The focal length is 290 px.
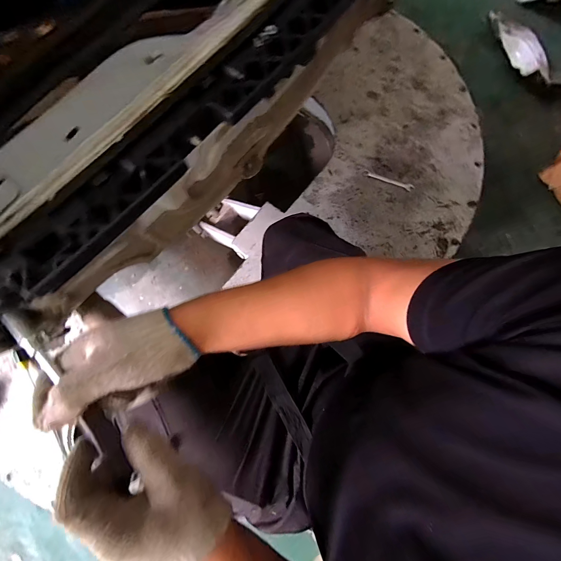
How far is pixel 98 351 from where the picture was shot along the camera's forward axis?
248 millimetres

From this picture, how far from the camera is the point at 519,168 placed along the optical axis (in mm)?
1435

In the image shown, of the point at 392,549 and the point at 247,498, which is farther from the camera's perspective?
the point at 247,498

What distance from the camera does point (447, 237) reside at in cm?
88.7

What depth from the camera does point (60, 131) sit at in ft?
0.847

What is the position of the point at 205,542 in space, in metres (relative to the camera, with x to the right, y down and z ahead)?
(-0.061, 0.214, 0.235)

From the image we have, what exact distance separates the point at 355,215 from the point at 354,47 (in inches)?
26.11

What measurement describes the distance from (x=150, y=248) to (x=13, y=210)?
0.291 meters

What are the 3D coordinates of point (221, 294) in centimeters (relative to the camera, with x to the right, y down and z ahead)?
(-6.1, 1.5, 29.8)

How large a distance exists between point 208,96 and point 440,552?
39.8cm

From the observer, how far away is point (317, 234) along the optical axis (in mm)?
610

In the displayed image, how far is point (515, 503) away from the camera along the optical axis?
0.504ft

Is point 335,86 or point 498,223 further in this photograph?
point 498,223

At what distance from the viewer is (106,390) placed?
9.62 inches

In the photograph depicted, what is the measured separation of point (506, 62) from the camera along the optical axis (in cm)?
159.3

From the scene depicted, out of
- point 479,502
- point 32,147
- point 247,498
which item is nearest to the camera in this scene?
point 479,502

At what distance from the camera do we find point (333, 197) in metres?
0.932

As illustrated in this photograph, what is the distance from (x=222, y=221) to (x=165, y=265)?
1.596ft

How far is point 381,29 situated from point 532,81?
102.8 cm

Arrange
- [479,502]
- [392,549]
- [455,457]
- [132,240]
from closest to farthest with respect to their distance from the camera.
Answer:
[479,502]
[455,457]
[392,549]
[132,240]

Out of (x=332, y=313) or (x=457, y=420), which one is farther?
(x=332, y=313)

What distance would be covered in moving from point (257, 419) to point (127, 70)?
0.461 meters

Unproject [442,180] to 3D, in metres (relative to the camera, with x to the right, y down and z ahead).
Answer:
(0.528, -0.327, 0.935)
